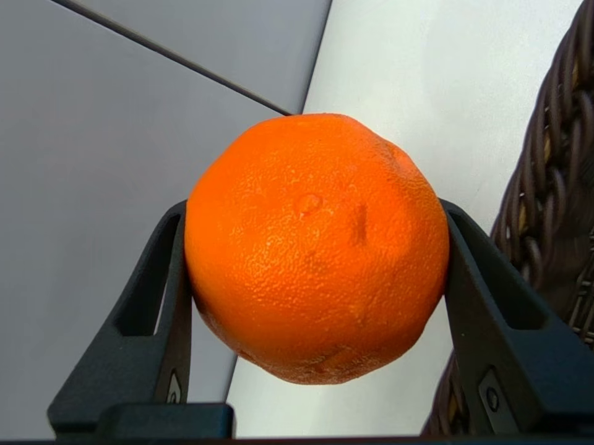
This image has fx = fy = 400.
**Question:** Distance between the spot at (531,346) and the spot at (389,65) please
(in cm)
**Answer:** 22 cm

**Question:** In terms of distance to the camera, which is greater: the spot at (92,61) or the spot at (188,175)?
**Answer:** the spot at (188,175)

**Question:** If you stretched a string from the spot at (243,309) straight to the spot at (487,358), how long would it be in cm?
**Answer:** 5 cm

**Question:** Determine the distance from the spot at (551,41) to the spot at (92,61). (in cm)
**Answer:** 23 cm

**Question:** Out of the spot at (243,309) and the spot at (389,65), which is closer in?
**Answer:** the spot at (243,309)

**Question:** At what distance from the camera does the spot at (531,346) appear in cm?
**Answer:** 7 cm

**Question:** Which sits closer to the camera, the spot at (487,358) or the spot at (551,41), in this frame?
**Answer:** the spot at (487,358)

